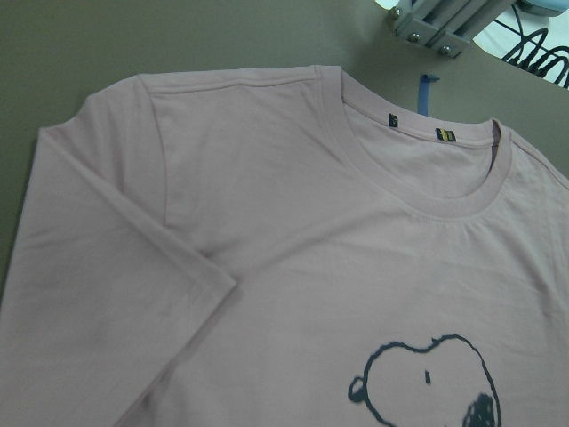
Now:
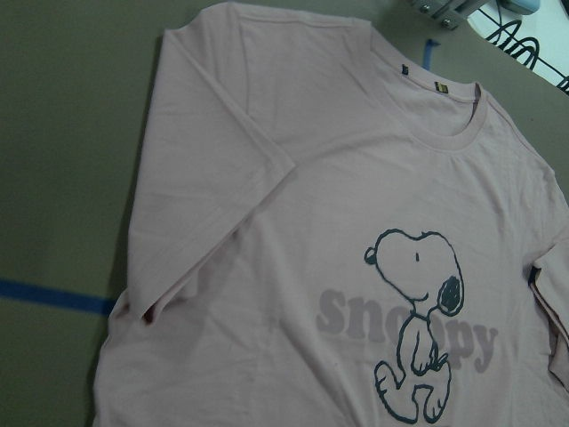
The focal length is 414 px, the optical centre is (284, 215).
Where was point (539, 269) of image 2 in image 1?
out of view
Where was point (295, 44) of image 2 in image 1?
[235, 113]
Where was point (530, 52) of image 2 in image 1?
[564, 63]
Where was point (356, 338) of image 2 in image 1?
out of view
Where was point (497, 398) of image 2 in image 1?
out of view
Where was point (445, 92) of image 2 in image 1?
[452, 140]
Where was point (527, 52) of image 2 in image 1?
[561, 63]
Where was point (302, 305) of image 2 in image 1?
out of view
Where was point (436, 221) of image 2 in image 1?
[451, 318]
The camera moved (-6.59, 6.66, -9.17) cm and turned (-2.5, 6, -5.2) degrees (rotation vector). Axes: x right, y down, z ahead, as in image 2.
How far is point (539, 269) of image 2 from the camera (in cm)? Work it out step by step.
In image 1: out of view, so can't triangulate
Depth by eye ≈ 46.0 cm
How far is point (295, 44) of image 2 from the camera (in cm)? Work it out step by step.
In image 1: (235, 113)
Lens distortion: small
Without the rotation = (235, 113) rotated by (2.5, -6, 5.2) degrees = (200, 86)
Parallax in x = 200 - 295 = -95 px
Pixels from centre = 200 - 284 = -84 px
Depth = (focal length · move right - pixels from centre · move ahead) / parallax = (414 · (-6.59) - (-84) · (-9.17)) / (-95) = (-2728.26 - 770.28) / (-95) = -3498.54 / (-95) = 36.8 cm
